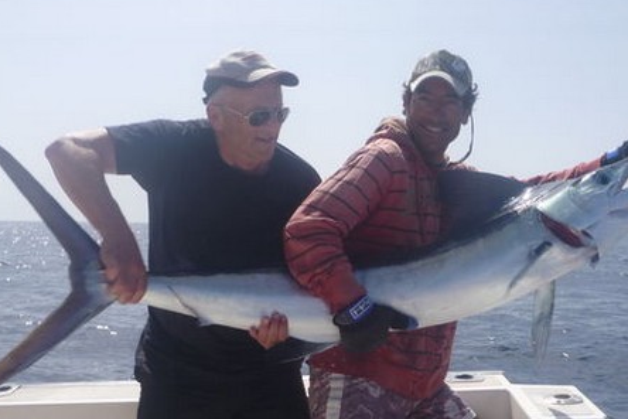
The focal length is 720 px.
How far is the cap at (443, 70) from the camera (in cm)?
182.0
